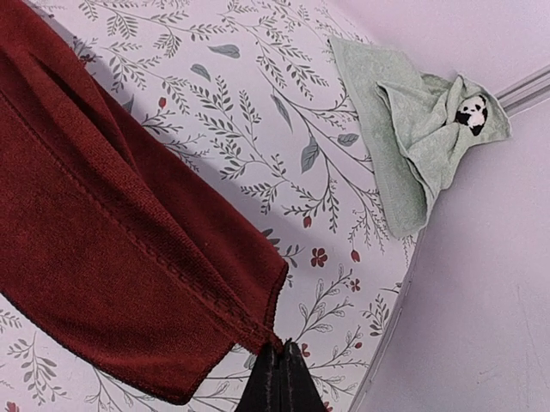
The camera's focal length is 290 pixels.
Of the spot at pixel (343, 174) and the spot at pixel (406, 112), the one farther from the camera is the spot at pixel (406, 112).
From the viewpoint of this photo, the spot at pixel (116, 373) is 0.152 meters away.
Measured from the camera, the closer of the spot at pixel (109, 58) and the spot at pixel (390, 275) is the spot at pixel (109, 58).
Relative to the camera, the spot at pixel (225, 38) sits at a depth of 0.255 meters.
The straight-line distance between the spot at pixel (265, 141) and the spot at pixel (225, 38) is 0.119 meters.
